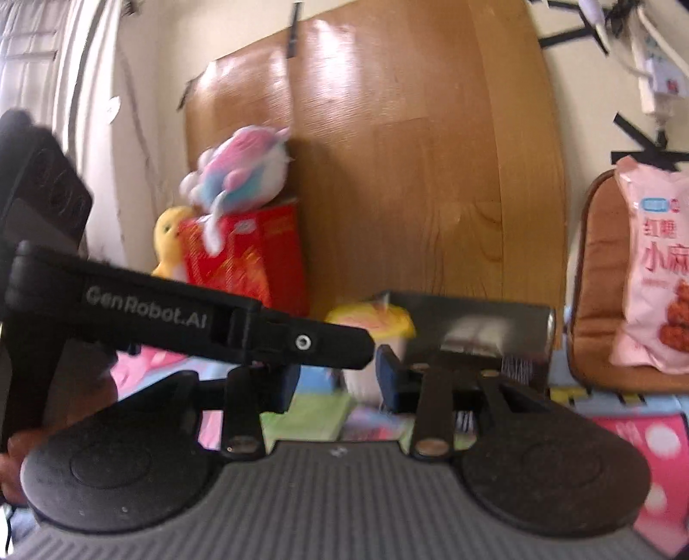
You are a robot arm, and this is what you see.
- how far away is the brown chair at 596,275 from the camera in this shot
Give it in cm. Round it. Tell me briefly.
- 31 cm, roughly.
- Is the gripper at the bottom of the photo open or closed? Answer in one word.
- Open
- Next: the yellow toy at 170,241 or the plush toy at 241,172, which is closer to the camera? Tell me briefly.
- Looks like the plush toy.
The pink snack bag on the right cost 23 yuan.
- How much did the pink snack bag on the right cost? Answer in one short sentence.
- The pink snack bag cost 23 yuan.
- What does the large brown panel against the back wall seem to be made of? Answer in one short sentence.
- It seems to be made of wood.
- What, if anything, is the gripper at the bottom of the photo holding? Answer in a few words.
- Nothing at all
